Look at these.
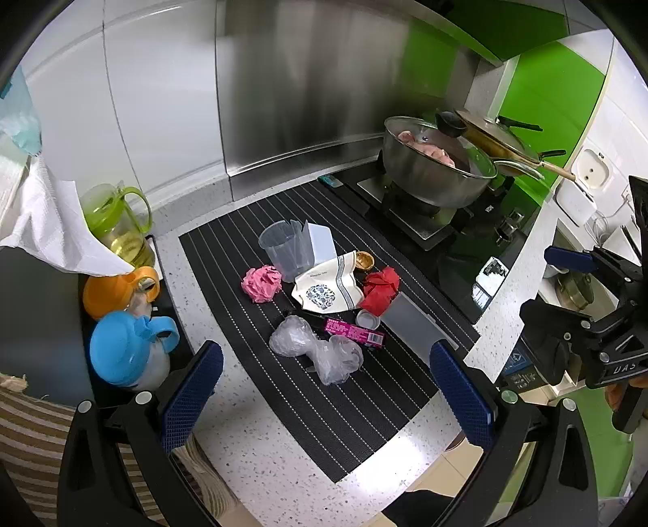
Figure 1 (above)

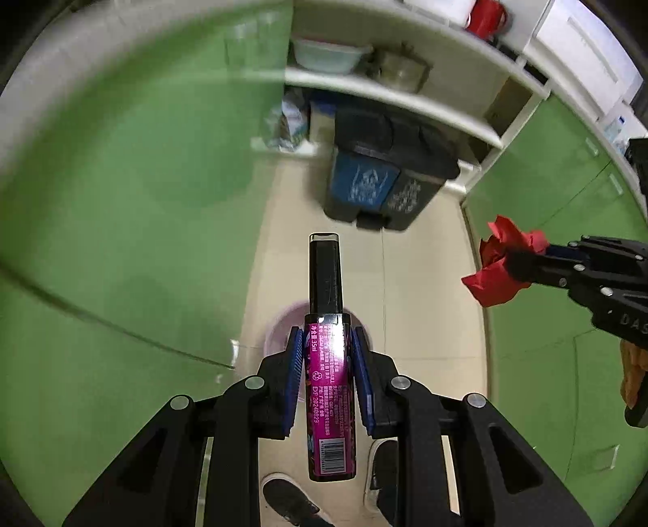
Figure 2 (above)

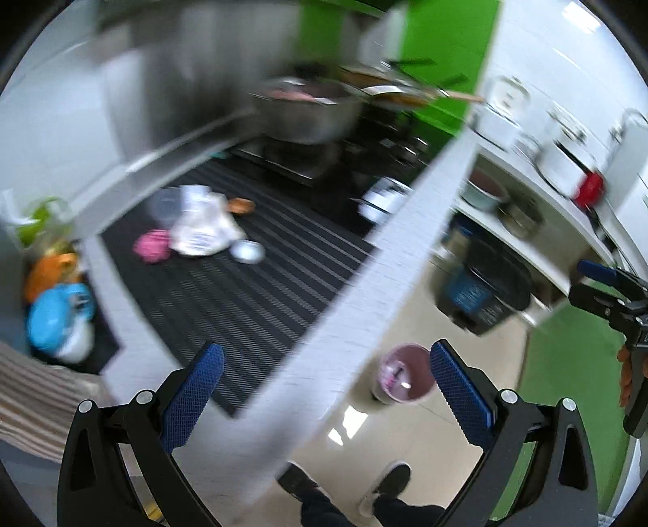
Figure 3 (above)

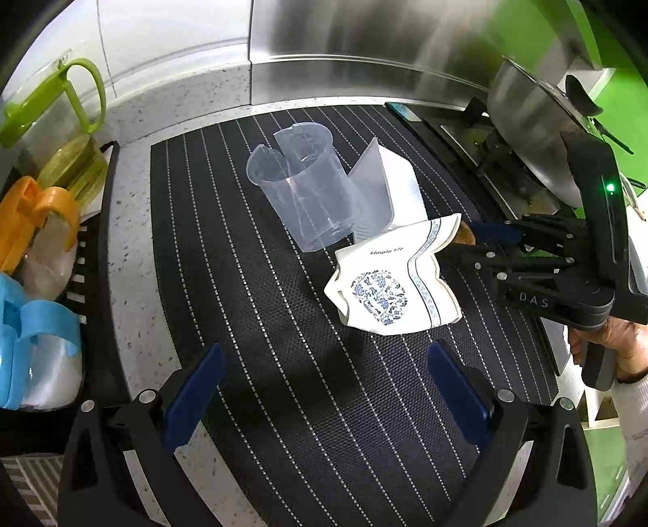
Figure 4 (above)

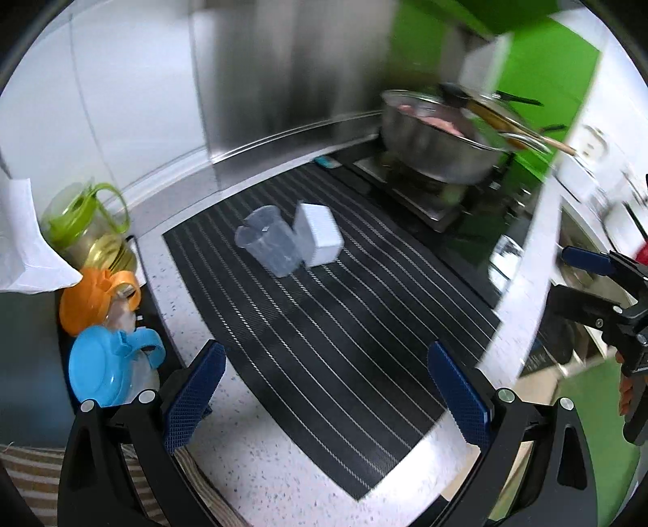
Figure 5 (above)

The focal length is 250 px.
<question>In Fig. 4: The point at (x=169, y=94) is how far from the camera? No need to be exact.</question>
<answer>176 mm</answer>
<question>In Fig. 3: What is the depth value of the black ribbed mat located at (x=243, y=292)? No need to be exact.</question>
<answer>302 mm</answer>
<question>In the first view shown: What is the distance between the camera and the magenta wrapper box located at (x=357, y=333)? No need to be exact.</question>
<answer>303 mm</answer>
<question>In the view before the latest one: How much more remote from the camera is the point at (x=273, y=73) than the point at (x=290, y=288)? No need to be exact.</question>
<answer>54 mm</answer>
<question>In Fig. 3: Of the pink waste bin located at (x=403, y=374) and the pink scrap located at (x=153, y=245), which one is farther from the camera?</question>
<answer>The pink waste bin</answer>
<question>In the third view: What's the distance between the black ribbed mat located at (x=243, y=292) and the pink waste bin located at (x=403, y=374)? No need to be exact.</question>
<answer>825 mm</answer>
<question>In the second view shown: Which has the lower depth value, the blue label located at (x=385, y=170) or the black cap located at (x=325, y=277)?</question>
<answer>The black cap</answer>
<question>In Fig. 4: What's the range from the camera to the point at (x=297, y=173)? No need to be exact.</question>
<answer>149 mm</answer>
